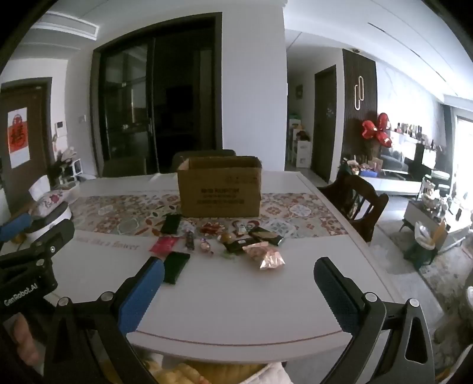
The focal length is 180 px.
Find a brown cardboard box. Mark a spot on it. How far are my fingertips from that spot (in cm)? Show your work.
Where the fingertips would meet: at (241, 253), depth: about 12.9 cm
Brown cardboard box: at (215, 187), depth: about 48.5 cm
Ahead = object depth - fingertip depth = 48.5 - 12.9 = 35.6 cm
Right of the fingertips: about -6.5 cm
Down from the fingertips: about -8.0 cm
Total distance = sqrt(ahead^2 + right^2 + down^2) = sqrt(35.6^2 + (-6.5)^2 + (-8.0)^2) = 37.1 cm
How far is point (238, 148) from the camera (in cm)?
163.8
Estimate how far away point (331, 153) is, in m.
2.708
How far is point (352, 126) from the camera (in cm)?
215.4
